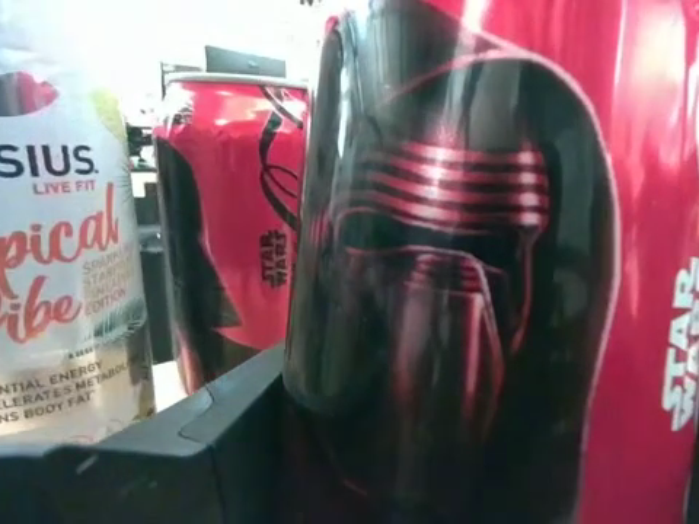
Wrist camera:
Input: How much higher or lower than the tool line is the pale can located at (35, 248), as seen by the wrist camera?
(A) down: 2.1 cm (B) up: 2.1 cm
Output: (B)
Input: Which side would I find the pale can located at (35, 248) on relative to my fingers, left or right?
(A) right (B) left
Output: (B)
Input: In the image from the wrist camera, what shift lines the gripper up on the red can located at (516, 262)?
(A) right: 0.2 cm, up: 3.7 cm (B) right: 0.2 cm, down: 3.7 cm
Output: (A)
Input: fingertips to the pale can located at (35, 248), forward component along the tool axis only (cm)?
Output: 0.9 cm
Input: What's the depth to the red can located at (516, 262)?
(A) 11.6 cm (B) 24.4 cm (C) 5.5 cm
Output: (C)
